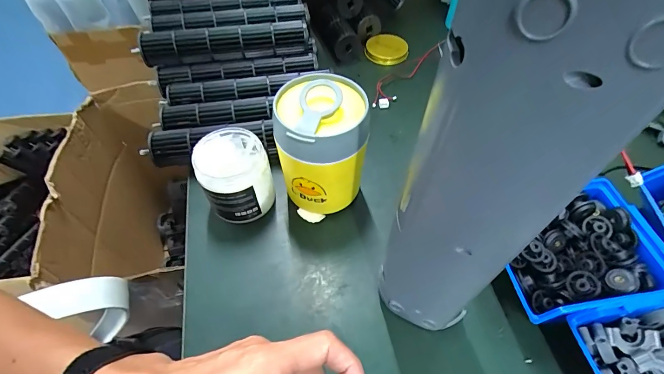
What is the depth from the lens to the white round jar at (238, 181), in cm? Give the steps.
Edge pixels: (214, 131), (258, 219)
Physical size parallel to the image plane: about 10.8 cm
Apparent size = sqrt((258 - 214)^2 + (219 - 131)^2) = 98 px
Focal length: about 350 px
Distance from the camera = focal length * physical size / apparent size = 350 * 10.8 / 98 = 38.6 cm
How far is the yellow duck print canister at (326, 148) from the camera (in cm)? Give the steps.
Edge pixels: (320, 73), (320, 221)
Physical size parallel to the image plane: about 15.7 cm
Apparent size = 221 - 73 = 148 px
Distance from the camera = focal length * physical size / apparent size = 350 * 15.7 / 148 = 37.1 cm
